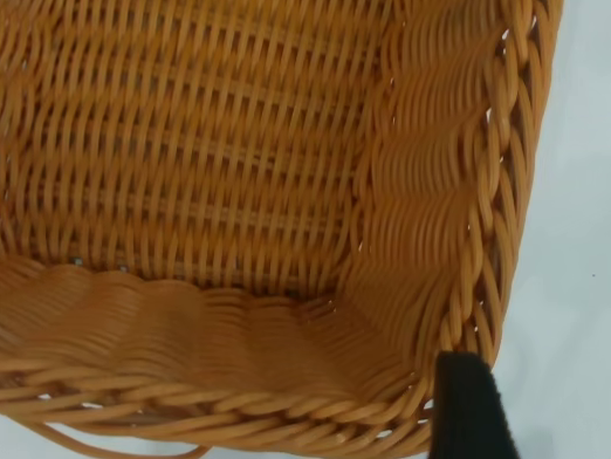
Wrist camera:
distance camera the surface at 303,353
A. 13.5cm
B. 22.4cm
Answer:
B
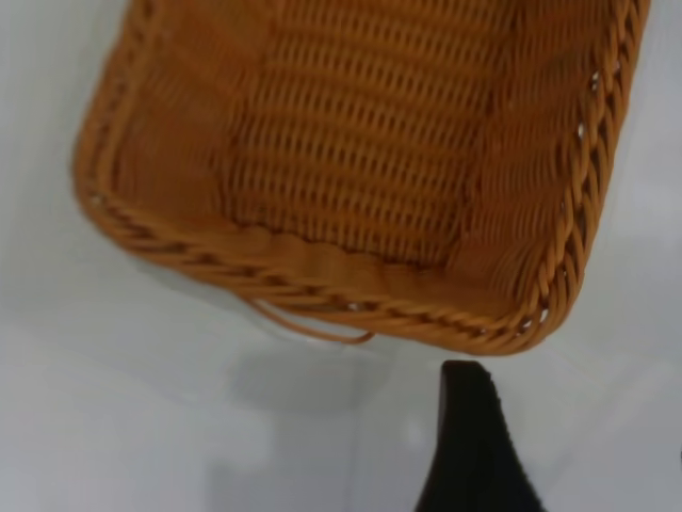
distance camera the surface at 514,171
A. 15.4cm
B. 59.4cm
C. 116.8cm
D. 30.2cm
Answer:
D
